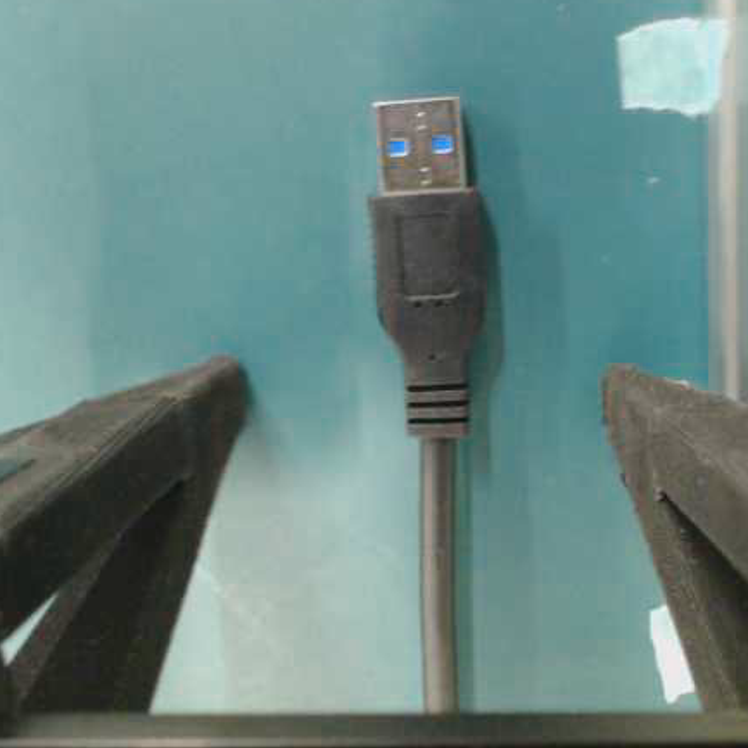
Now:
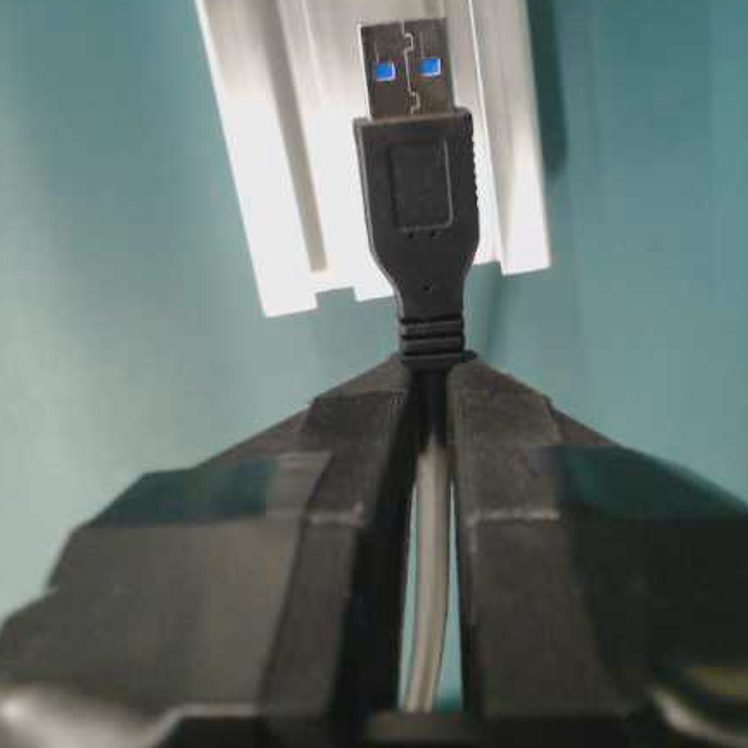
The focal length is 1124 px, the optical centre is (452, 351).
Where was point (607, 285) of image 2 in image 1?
out of view
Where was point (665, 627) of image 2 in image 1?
on the gripper
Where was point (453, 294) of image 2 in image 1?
moved
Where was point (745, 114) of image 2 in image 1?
out of view
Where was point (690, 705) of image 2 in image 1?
on the gripper
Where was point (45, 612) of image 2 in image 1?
on the gripper
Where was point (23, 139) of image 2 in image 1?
out of view
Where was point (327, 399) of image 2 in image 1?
on the gripper
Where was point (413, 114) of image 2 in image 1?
moved
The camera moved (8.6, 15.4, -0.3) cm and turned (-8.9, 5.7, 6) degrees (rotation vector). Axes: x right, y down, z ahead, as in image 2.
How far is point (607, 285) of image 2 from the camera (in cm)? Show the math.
Match in image 1: out of view, so can't triangulate
Depth by eye ≈ 26.0 cm
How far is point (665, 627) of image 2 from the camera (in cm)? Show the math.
Match in image 1: it moves with the camera, so can't triangulate
Depth by eye ≈ 7.7 cm
